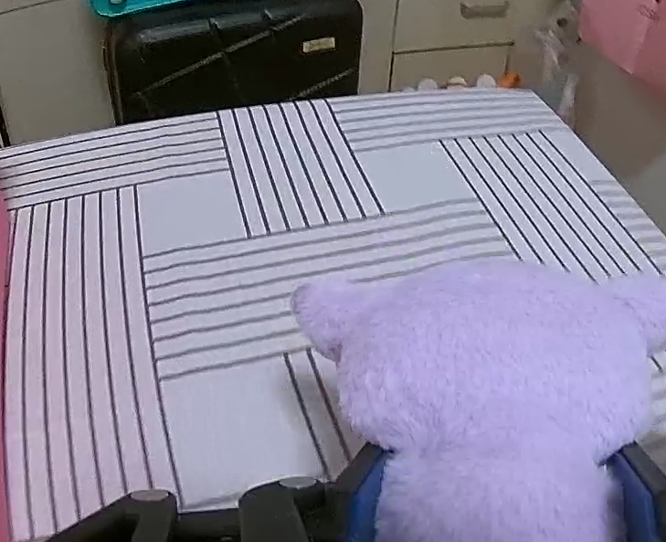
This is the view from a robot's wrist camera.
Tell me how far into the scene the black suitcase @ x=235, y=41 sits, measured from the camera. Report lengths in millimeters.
about 856 mm
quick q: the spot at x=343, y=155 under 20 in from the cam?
yes
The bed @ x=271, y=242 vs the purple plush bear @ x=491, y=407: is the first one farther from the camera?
yes
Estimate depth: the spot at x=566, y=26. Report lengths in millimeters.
about 1166 mm
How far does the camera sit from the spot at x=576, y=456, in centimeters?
about 12.6 cm
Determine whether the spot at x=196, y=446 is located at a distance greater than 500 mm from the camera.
no
